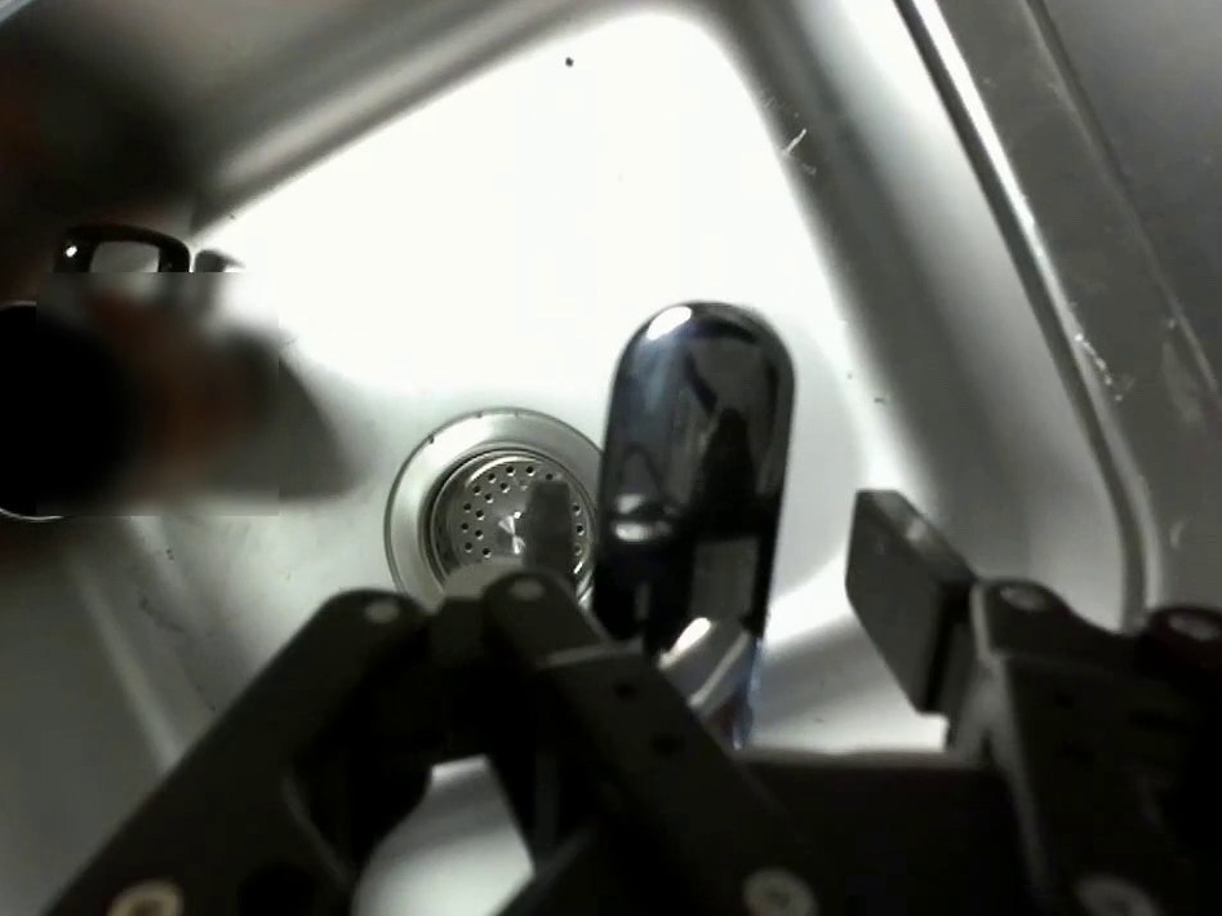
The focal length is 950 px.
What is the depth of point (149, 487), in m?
0.399
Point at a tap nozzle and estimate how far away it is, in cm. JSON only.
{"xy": [703, 427], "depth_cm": 13.6}
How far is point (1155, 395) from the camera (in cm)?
27.3
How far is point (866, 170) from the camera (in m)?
0.390
